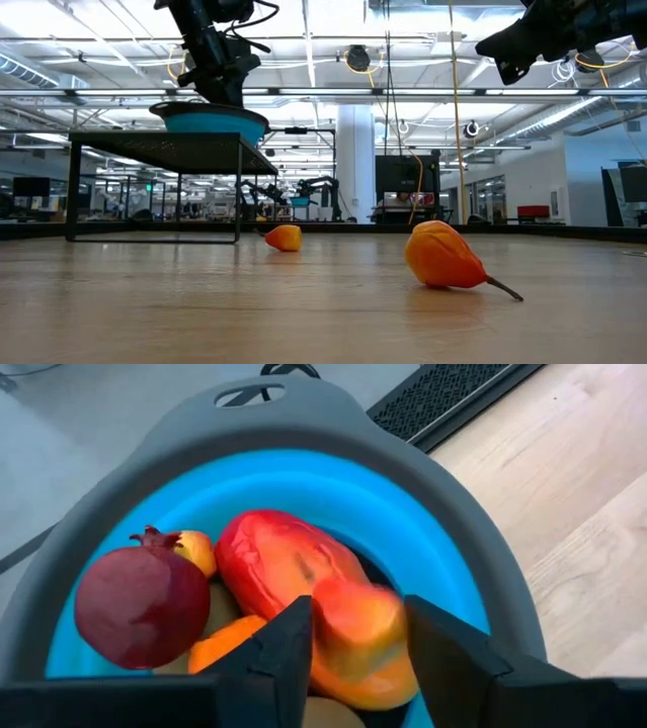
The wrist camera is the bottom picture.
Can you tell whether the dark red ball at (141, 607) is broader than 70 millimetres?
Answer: no
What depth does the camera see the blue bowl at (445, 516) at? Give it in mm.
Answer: 124 millimetres
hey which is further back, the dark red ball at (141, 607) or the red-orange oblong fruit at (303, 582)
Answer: the red-orange oblong fruit
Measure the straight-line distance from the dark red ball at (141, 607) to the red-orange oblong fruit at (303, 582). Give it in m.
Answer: 0.060 metres
